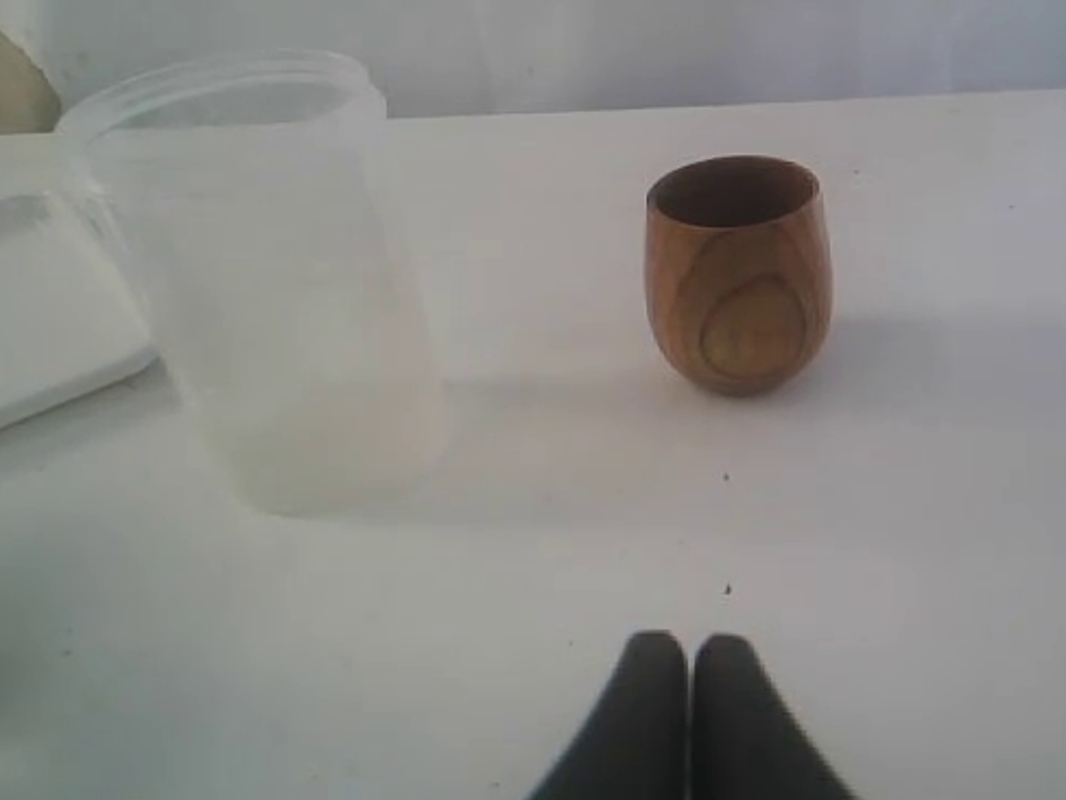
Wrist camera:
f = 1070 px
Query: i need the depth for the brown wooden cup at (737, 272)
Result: 16.5 in
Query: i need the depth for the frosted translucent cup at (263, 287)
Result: 14.1 in
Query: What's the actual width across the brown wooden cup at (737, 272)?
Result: 3.1 in
